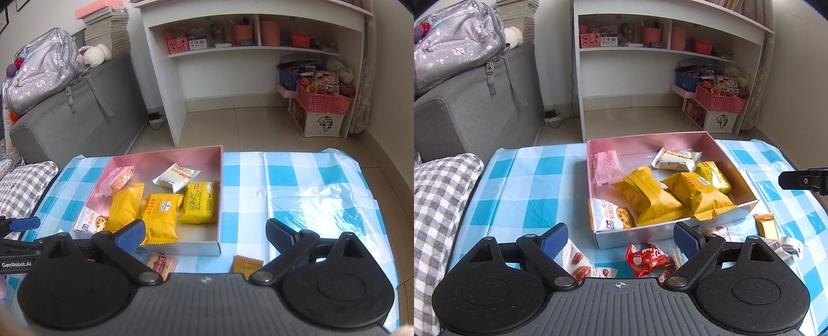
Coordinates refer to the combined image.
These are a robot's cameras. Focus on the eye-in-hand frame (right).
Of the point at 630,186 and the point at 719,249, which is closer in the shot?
the point at 719,249

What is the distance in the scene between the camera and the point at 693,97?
108.1cm

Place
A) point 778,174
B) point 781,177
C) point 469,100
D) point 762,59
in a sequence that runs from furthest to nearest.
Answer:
point 762,59
point 778,174
point 469,100
point 781,177

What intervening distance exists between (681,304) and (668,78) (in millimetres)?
1383

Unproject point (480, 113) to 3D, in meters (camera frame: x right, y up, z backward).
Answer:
(-0.366, 0.170, -0.382)

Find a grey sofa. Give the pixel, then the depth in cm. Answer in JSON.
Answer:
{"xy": [473, 108], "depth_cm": 34.9}

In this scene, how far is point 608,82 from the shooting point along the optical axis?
3.743 feet

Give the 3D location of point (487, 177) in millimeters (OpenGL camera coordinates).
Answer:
(-280, 4, -334)

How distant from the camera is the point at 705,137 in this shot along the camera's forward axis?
38.0cm

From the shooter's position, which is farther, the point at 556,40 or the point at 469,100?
the point at 556,40

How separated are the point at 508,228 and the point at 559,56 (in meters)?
1.033

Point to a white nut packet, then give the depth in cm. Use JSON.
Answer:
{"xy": [579, 264], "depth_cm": 18.9}

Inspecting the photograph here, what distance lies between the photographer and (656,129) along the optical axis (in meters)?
1.093

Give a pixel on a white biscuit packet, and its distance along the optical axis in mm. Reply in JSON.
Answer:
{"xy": [612, 216], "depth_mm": 246}

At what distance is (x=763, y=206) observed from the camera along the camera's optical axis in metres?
0.295

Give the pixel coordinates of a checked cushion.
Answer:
(438, 196)

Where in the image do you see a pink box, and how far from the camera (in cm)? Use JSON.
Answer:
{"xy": [646, 141], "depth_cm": 37.7}

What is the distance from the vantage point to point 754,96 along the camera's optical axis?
0.882 metres

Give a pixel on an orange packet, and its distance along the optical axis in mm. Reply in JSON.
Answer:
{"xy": [767, 225], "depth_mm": 254}

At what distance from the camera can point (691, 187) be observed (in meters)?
0.258

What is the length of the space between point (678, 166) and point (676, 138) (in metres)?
0.078

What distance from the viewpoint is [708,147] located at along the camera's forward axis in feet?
1.234

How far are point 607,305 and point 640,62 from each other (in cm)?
129.3
